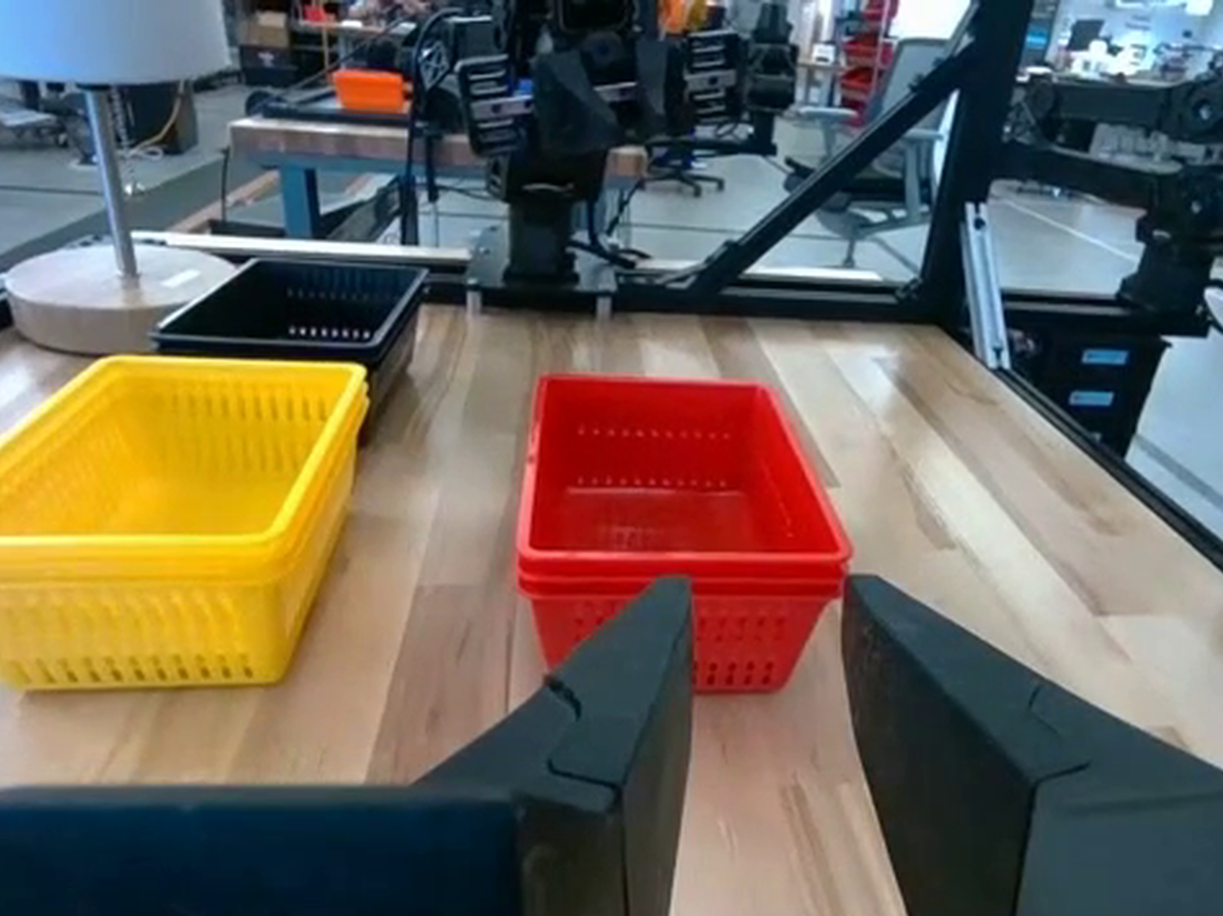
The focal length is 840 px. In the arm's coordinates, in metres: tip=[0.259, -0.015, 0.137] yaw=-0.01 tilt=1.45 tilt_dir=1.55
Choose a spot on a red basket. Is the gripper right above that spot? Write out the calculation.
Red basket: pixel (672, 478)
Going straight down, the gripper lands: below the image
Gap right in the image ≈ -0.014 m
Gap up in the image ≈ 0.304 m
Image right, in the arm's axes = (cos(yaw), sin(yaw)) = (cos(-0.01), sin(-0.01)) = (1.000, -0.010)
Image up, in the arm's axes = (-sin(yaw), cos(yaw)) = (0.010, 1.000)
Move = gap right × image right + gap up × image up = -0.014 × (1.000, -0.010) + 0.304 × (0.010, 1.000) = (-0.011, 0.304) m
New position = tip + move = (0.259, -0.015) + (-0.011, 0.304) = (0.248, 0.289) m
Distance to move = √((-0.011)² + 0.304²) = 0.304 m
Lined up (within 0.02 m)? 0.304 ≥ 0.02, so no
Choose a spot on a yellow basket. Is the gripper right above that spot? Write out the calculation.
Yellow basket: pixel (114, 550)
Going straight down, the gripper lands: below the image
Gap right in the image ≈ -0.185 m
Gap up in the image ≈ 0.129 m
Image right, in the arm's axes = (cos(yaw), sin(yaw)) = (cos(-0.01), sin(-0.01)) = (1.000, -0.010)
Image up, in the arm's axes = (-sin(yaw), cos(yaw)) = (0.010, 1.000)
Move = gap right × image right + gap up × image up = -0.185 × (1.000, -0.010) + 0.129 × (0.010, 1.000) = (-0.184, 0.131) m
New position = tip + move = (0.259, -0.015) + (-0.184, 0.131) = (0.075, 0.116) m
Distance to move = √((-0.184)² + 0.131²) = 0.226 m
Lined up (within 0.02 m)? 0.226 ≥ 0.02, so no
